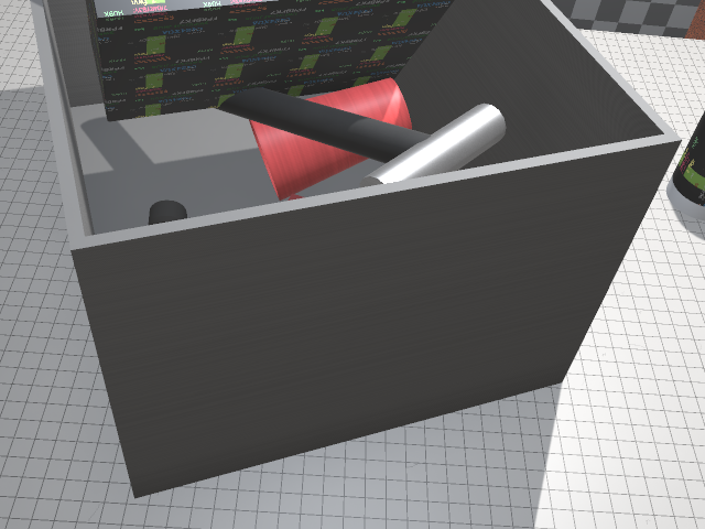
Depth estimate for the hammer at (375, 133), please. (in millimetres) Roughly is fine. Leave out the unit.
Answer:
499
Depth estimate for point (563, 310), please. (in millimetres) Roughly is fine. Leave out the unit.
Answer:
493
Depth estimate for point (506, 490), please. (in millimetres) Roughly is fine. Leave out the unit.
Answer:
507
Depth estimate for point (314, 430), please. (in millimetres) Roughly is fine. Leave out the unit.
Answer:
497
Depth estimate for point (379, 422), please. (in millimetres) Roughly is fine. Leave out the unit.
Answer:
518
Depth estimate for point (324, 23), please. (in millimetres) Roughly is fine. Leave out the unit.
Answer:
498
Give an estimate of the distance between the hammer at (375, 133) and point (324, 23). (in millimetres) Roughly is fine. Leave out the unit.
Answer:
76
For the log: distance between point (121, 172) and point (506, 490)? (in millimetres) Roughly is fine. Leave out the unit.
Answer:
403
